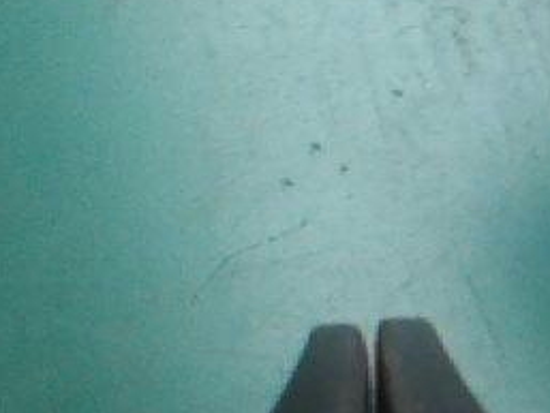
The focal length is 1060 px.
- What is the distance between the camera and pixel (138, 247)?
- 303 mm
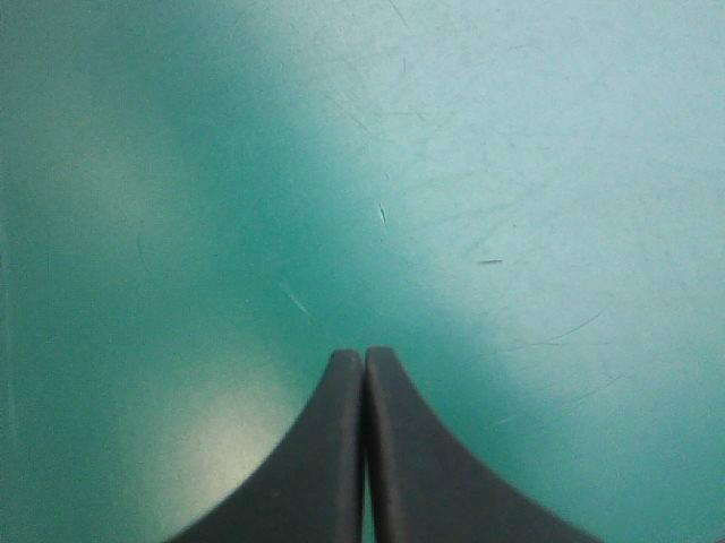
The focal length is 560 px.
- What is the distance between the camera and pixel (300, 155)?
- 256 mm
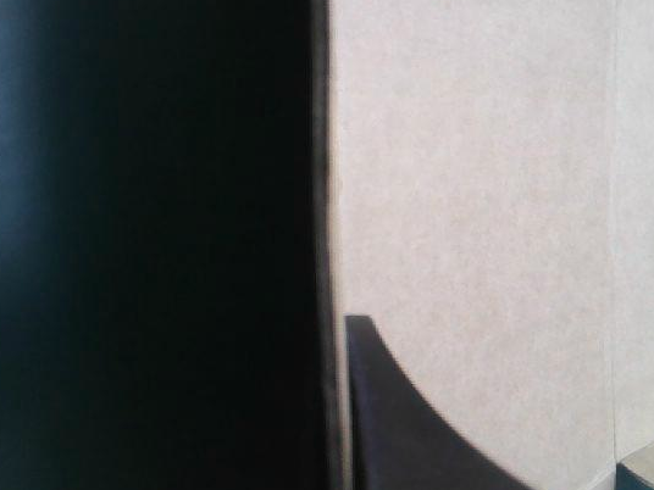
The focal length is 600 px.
- What is the distance between the camera and pixel (408, 445)?
- 76 mm
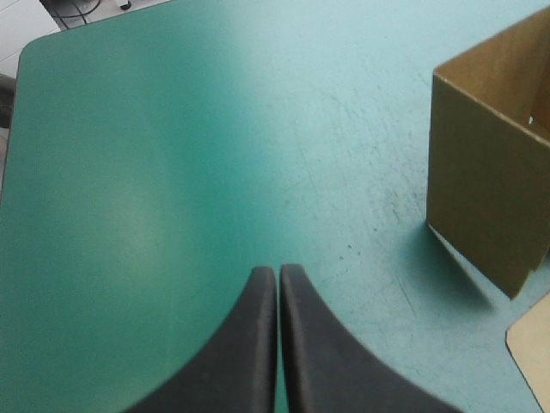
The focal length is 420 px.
- What is the distance between the camera and pixel (203, 72)?
- 548 mm
